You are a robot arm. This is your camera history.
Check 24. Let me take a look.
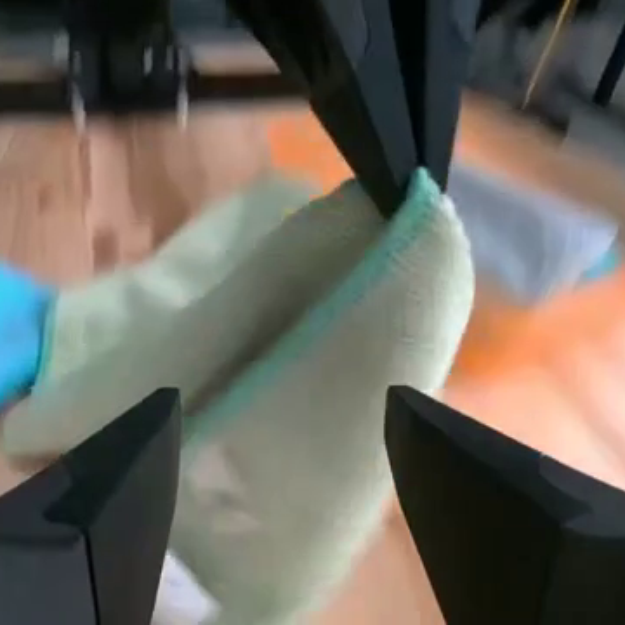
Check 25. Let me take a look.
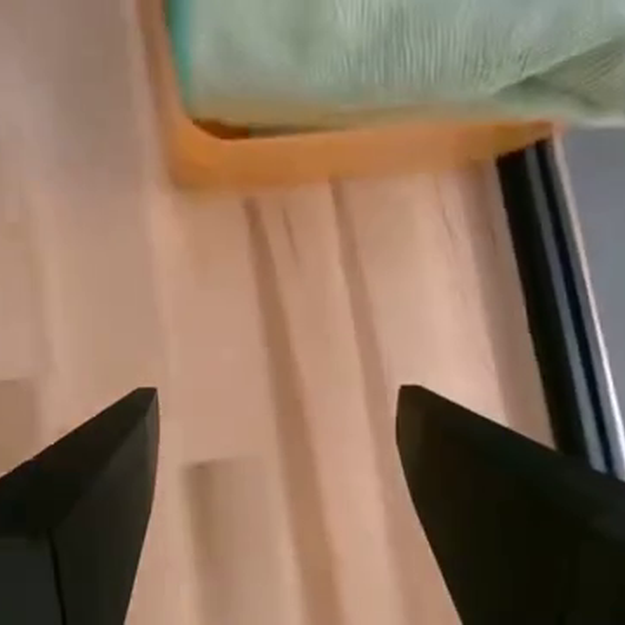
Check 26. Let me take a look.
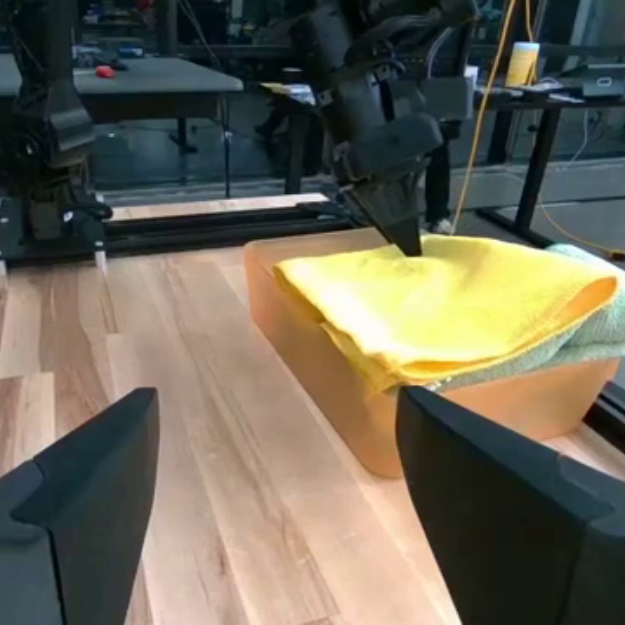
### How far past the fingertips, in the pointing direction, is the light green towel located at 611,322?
19.5 cm.

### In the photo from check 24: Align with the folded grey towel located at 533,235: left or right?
Right.

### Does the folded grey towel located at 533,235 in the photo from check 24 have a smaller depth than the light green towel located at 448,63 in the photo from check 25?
No.

